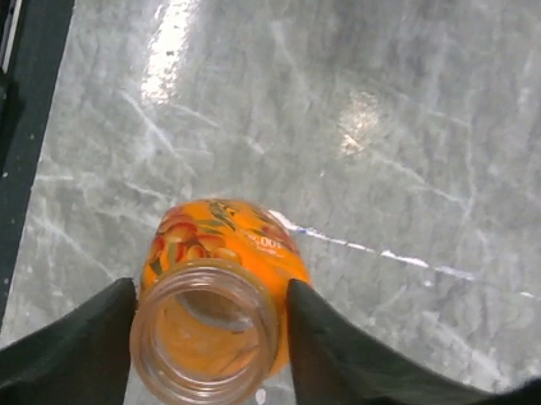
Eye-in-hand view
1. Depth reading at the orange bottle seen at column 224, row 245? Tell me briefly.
I'd estimate 14.7 centimeters.
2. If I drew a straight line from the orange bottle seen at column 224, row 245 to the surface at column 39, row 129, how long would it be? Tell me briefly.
Roughly 14.1 centimeters.
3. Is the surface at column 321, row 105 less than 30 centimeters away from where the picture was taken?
yes
